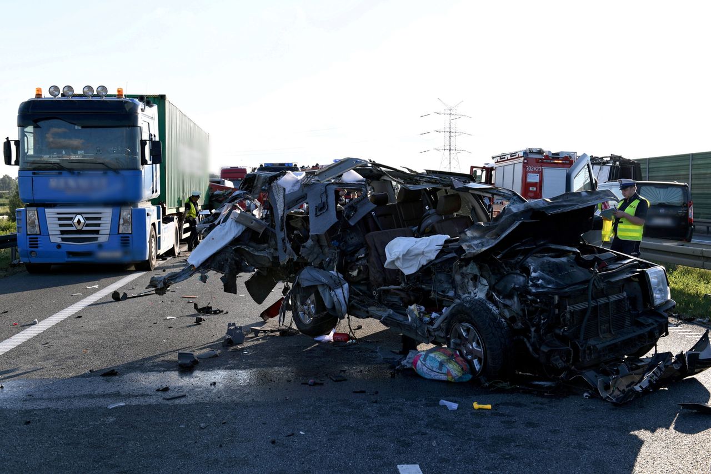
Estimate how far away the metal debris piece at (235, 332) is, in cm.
685.9
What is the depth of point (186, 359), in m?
5.898
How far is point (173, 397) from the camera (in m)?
4.961
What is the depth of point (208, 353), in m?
6.320
